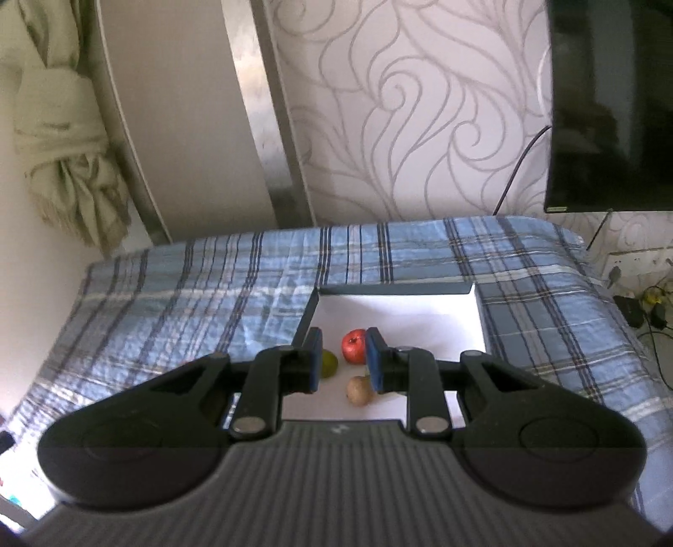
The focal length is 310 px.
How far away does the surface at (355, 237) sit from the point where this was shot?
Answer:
461 mm.
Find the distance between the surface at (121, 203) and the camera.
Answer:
555 mm.
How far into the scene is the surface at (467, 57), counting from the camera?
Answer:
420 mm.
